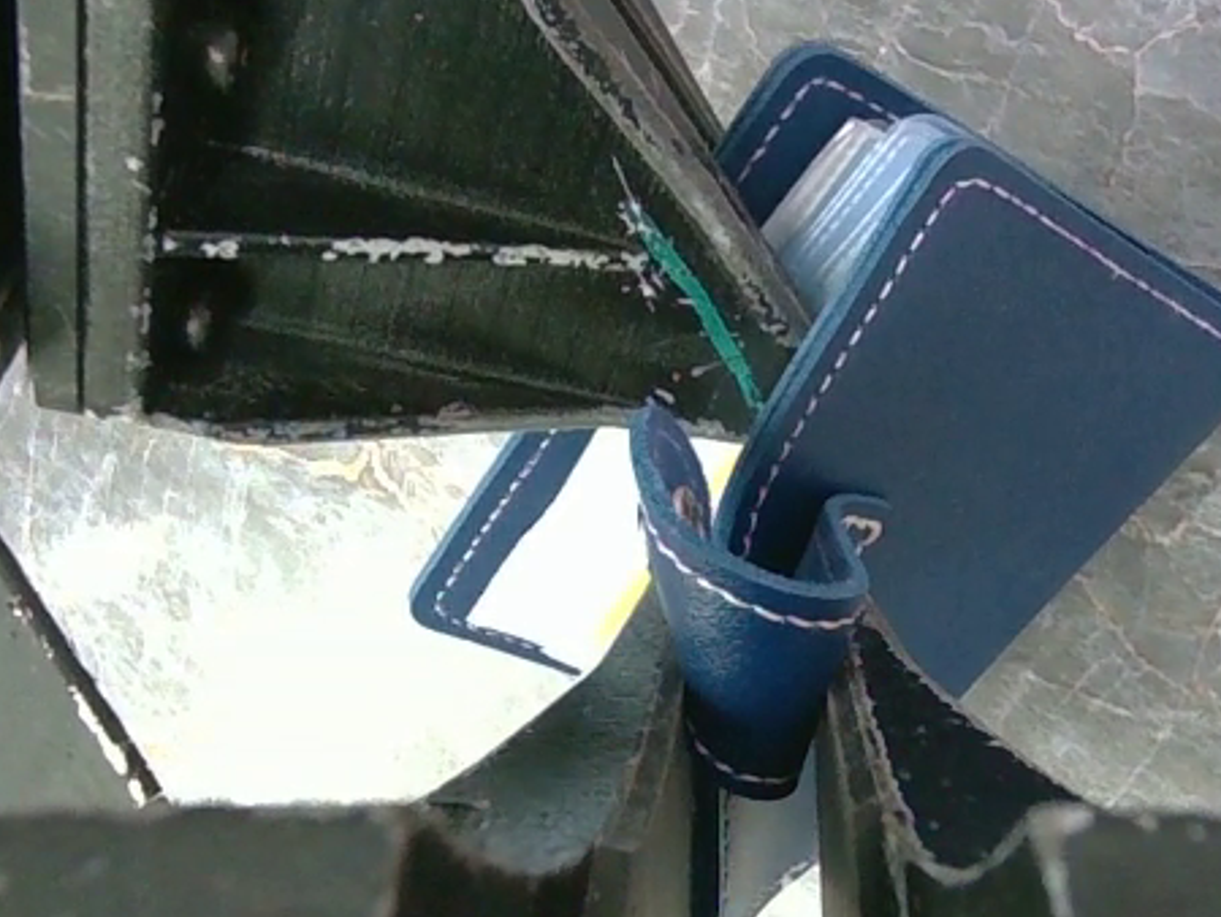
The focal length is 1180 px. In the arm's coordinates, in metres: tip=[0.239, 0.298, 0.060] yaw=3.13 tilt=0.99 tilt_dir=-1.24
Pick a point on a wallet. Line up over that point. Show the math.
Wallet: at (1021, 364)
Spot straight below the gripper: (908, 570)
Error right in the image ≈ 0.034 m
Error up in the image ≈ 0.027 m
Image right, in the arm's axes = (cos(yaw), sin(yaw)) = (cos(3.13), sin(3.13)) = (-1.000, 0.012)
Image up, in the arm's axes = (-sin(yaw), cos(yaw)) = (-0.012, -1.000)
Move = error right × image right + error up × image up = 0.034 × (-1.000, 0.012) + 0.027 × (-0.012, -1.000) = (-0.034, -0.027) m
New position = tip + move = (0.239, 0.298) + (-0.034, -0.027) = (0.205, 0.271) m
Length of the move = √((-0.034)² + (-0.027)²) = 0.043 m
Lined up to begin with (within 0.02 m)? 0.043 ≥ 0.02, so no
